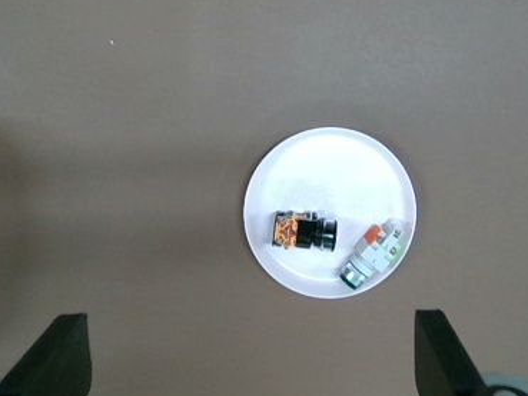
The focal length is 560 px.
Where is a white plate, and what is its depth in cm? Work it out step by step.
Position in the image: (334, 172)
Edges: (243, 213), (415, 213)
Size in pixels = 415 - 243 = 172 px
Actual size ≈ 18.6 cm
Depth = focal length * actual size / size in pixels = 560 * 18.6 / 172 = 60.6 cm
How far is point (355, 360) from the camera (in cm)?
61.6
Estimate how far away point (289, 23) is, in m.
0.60
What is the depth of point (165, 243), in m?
0.61
